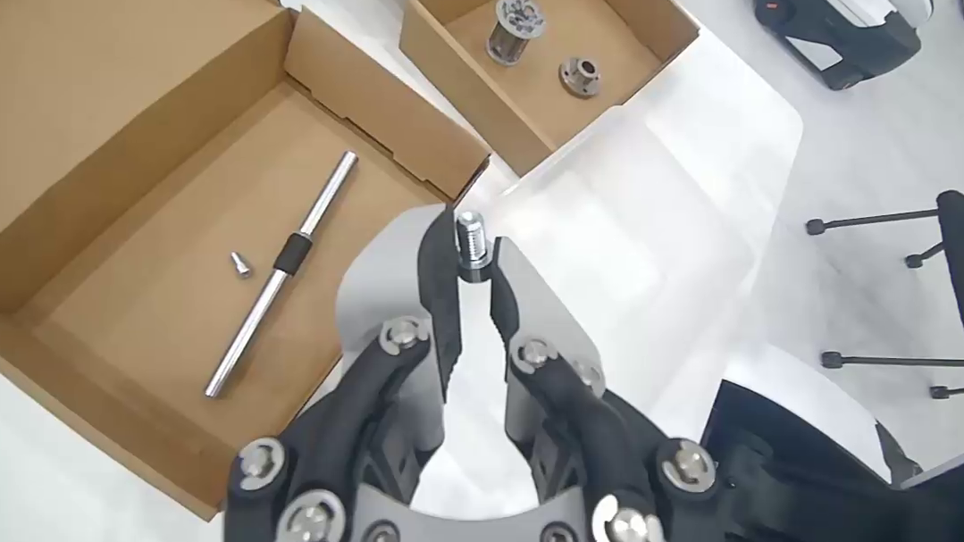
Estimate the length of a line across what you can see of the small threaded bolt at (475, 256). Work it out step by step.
True span ≈ 2.2 cm
Edges: (471, 212), (478, 283)
Span in pixels = √((478 − 471)² + (283 − 212)²) = 71 px
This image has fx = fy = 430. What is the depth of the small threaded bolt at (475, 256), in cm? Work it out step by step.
Distance from the camera = focal length × true span / span in pixels = 430 × 2.2 / 71 = 13.3 cm
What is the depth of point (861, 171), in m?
1.83
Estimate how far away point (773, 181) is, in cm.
59.0
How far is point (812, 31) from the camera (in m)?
1.83
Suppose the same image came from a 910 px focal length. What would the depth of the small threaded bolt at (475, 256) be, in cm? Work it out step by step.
Distance from the camera = focal length × true span / span in pixels = 910 × 2.2 / 71 = 28.2 cm
